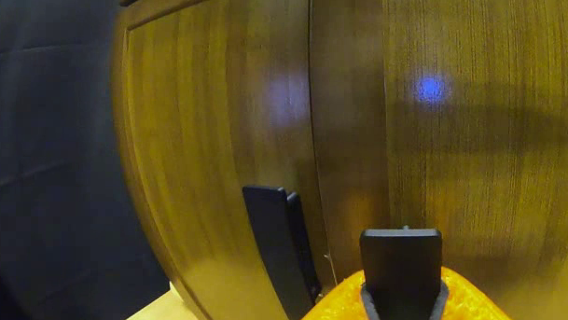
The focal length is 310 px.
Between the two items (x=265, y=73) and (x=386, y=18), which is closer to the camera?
(x=386, y=18)

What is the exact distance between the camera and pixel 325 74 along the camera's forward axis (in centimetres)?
12.6

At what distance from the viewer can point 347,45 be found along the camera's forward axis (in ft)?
0.392

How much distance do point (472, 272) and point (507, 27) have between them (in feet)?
0.530

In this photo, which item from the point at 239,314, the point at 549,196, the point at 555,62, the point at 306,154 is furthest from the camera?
the point at 239,314

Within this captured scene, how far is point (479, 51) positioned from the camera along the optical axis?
10.5 centimetres

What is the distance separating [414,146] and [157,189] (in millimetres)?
248

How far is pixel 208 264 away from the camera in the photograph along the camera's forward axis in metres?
0.272

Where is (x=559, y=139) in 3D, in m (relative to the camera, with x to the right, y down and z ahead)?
(0.129, -0.010, 0.098)

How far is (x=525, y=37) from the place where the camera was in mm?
92

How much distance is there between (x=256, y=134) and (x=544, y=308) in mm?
245

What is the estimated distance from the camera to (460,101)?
11.7cm

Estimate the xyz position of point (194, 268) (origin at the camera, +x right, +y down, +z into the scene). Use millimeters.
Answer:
(-105, 124, 291)

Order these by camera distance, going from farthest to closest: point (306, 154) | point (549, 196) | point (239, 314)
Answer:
point (239, 314), point (306, 154), point (549, 196)

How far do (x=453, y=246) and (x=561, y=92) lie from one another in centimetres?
11.4

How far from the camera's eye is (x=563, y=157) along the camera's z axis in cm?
9.9

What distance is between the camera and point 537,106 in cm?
9.9

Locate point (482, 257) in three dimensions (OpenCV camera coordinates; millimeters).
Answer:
(109, 69, 138)

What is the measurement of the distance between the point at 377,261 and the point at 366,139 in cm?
6.0

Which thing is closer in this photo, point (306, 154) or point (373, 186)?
point (373, 186)

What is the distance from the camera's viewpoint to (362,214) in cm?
13.9

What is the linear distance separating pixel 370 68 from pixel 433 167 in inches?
2.50

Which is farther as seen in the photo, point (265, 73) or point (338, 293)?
point (265, 73)
